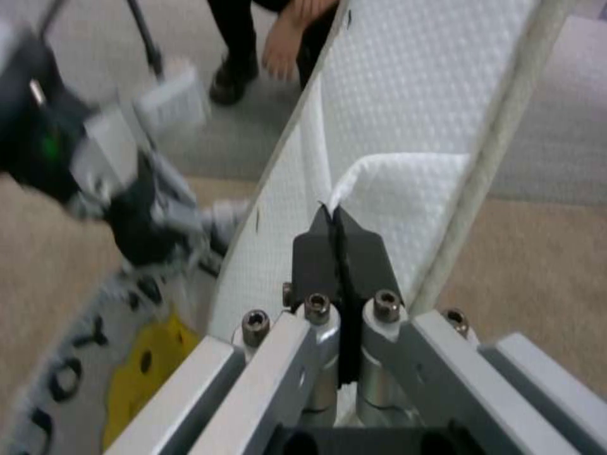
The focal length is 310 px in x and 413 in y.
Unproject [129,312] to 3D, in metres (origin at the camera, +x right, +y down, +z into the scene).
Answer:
(-0.119, 0.044, 0.204)

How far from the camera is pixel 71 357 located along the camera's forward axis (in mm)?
171

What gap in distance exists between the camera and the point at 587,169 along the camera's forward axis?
1119 mm

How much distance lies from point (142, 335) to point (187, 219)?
78 mm

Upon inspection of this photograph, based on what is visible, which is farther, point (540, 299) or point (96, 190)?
point (540, 299)

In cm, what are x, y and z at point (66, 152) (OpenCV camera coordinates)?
(-11.7, -2.7, 14.7)

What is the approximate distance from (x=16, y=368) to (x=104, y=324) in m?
0.442

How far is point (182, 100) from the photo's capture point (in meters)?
0.174

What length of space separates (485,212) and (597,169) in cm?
66.1

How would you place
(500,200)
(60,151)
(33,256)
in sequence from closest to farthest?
(60,151) < (33,256) < (500,200)

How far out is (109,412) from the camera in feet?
0.655

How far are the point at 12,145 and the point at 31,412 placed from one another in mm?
101

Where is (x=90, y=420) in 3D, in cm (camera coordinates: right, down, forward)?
(-13.3, 9.1, 18.6)

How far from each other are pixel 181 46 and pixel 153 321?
3.519 feet

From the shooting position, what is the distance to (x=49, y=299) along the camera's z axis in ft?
1.751

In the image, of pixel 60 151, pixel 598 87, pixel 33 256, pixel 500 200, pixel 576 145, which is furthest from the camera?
pixel 598 87

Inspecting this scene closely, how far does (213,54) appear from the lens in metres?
1.090

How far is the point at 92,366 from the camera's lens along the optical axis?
185 millimetres

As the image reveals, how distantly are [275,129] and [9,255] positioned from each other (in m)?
0.657

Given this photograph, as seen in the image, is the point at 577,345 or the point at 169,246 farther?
the point at 577,345

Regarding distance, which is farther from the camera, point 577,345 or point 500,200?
point 500,200

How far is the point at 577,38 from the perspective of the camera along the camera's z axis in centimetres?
232.7

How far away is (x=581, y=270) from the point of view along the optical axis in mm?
784
